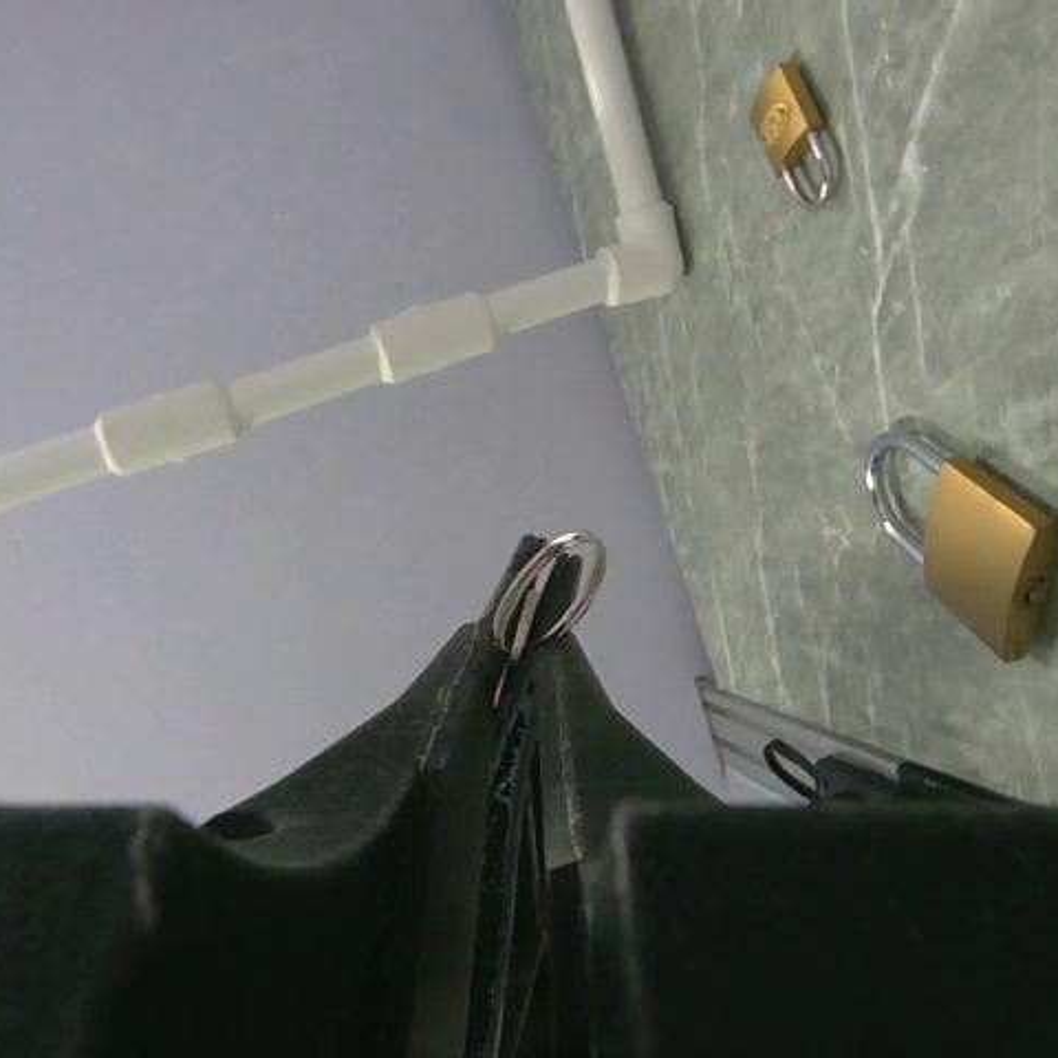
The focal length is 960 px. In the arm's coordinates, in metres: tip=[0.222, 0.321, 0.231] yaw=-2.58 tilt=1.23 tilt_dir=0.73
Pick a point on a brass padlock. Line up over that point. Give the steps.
Brass padlock: pixel (984, 552)
Going straight down, the gripper lands: right of the image
Gap right in the image ≈ -0.052 m
Gap up in the image ≈ -0.172 m
Image right, in the arm's axes = (cos(yaw), sin(yaw)) = (cos(-2.58), sin(-2.58)) = (-0.846, -0.533)
Image up, in the arm's axes = (-sin(yaw), cos(yaw)) = (0.533, -0.846)
Move = gap right × image right + gap up × image up = -0.052 × (-0.846, -0.533) + (-0.172) × (0.533, -0.846) = (-0.048, 0.173) m
New position = tip + move = (0.222, 0.321) + (-0.048, 0.173) = (0.174, 0.494) m
Length of the move = √((-0.048)² + 0.173²) = 0.180 m
Lined up to begin with (within 0.02 m)? 0.180 ≥ 0.02, so no
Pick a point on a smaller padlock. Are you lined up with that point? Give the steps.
Smaller padlock: pixel (790, 106)
Going straight down, the gripper lands: right of the image
Gap right in the image ≈ -0.238 m
Gap up in the image ≈ -0.111 m
Image right, in the arm's axes = (cos(yaw), sin(yaw)) = (cos(-2.58), sin(-2.58)) = (-0.846, -0.533)
Image up, in the arm's axes = (-sin(yaw), cos(yaw)) = (0.533, -0.846)
Move = gap right × image right + gap up × image up = -0.238 × (-0.846, -0.533) + (-0.111) × (0.533, -0.846) = (0.142, 0.221) m
New position = tip + move = (0.222, 0.321) + (0.142, 0.221) = (0.364, 0.542) m
Length of the move = √(0.142² + 0.221²) = 0.263 m
Lined up (within 0.02 m)? 0.263 ≥ 0.02, so no
